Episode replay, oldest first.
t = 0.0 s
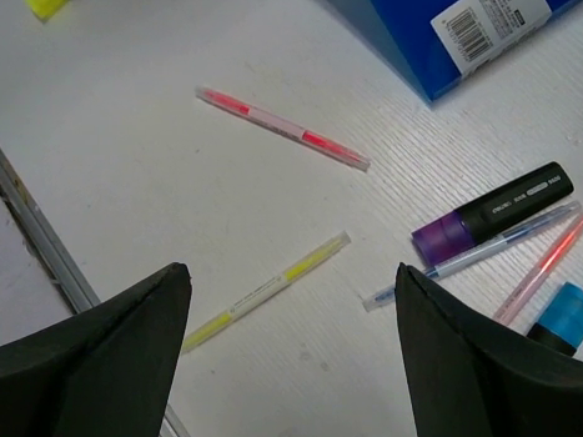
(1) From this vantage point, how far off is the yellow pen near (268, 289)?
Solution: ~0.350 meters.
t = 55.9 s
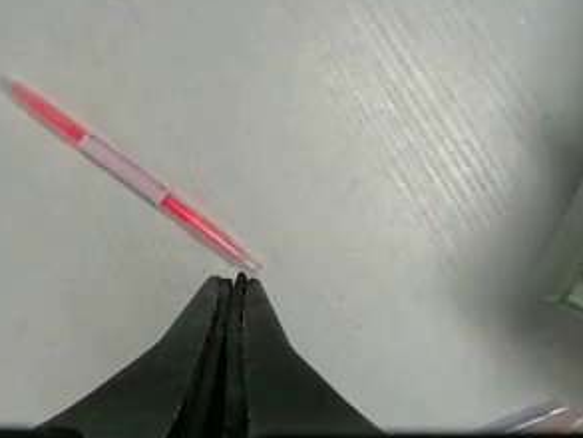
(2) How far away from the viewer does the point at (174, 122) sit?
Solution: ~0.361 meters.
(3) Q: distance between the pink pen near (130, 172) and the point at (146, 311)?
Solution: ~0.064 meters.
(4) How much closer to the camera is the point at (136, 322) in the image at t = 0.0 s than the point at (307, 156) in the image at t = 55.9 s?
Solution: 0.247 meters.
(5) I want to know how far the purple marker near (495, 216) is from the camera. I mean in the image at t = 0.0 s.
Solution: ~0.307 meters.
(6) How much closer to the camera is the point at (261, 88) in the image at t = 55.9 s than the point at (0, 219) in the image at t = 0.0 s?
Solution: 0.066 meters.
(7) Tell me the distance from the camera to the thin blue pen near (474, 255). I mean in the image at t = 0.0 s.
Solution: ~0.314 meters.
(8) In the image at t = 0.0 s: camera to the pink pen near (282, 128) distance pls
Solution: ~0.371 meters.
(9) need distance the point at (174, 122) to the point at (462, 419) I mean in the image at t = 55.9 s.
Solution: ~0.185 meters.
